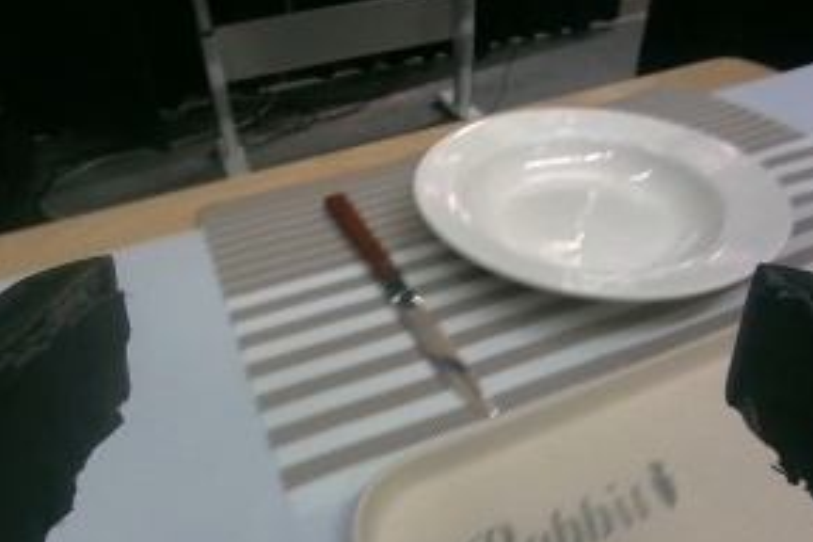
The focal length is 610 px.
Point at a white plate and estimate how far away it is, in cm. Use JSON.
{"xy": [608, 207], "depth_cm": 39.7}
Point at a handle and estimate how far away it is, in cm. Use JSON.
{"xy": [337, 204], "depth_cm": 41.6}
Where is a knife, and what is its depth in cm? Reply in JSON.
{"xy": [438, 348], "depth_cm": 31.2}
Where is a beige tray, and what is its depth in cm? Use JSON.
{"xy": [613, 495], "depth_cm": 24.2}
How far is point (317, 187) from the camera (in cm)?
46.0
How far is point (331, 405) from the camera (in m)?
0.291
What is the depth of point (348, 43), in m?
1.761
